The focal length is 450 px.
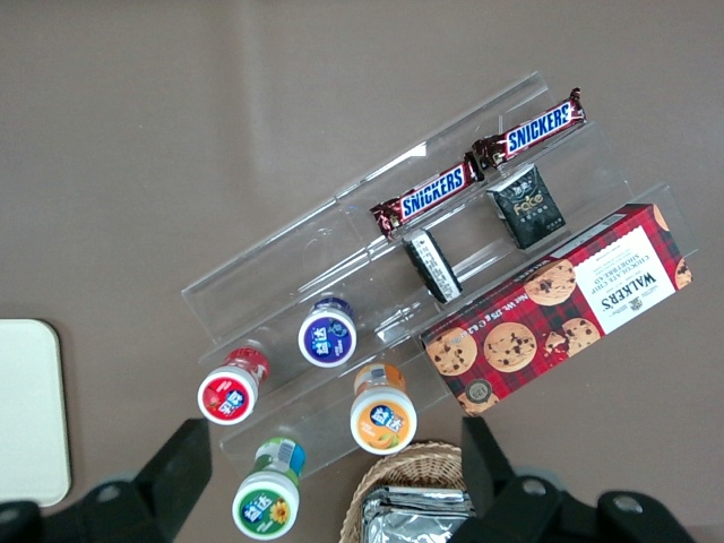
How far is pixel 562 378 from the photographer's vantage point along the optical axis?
1.951 feet

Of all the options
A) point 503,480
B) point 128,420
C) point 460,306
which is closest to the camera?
point 503,480

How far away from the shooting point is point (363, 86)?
55.0cm

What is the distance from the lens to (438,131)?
55.7 centimetres

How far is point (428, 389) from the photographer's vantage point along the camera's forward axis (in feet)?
1.66

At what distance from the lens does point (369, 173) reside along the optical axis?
0.56 meters

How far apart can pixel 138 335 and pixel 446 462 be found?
0.44 meters

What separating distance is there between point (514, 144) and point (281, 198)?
0.924ft

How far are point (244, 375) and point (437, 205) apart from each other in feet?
0.83

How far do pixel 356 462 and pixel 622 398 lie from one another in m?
0.37

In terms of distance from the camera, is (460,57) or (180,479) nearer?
(180,479)

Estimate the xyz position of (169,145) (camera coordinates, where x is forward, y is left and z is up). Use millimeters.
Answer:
(553, 245, 151)

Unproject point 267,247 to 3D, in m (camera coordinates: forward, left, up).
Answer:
(0.567, 0.128, 0.027)

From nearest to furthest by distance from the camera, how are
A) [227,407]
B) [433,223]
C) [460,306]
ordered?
[227,407] → [460,306] → [433,223]

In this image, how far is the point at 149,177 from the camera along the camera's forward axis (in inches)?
21.90

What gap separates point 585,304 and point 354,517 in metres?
0.40

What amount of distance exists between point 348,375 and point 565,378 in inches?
11.50

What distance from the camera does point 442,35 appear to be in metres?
0.54

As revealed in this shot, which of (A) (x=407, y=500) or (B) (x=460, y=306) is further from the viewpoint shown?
(A) (x=407, y=500)

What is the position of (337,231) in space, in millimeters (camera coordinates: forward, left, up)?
(570, 40, 47)

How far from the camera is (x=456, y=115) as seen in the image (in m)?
0.56

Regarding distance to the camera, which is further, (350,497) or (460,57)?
(350,497)

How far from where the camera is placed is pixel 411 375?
510 mm
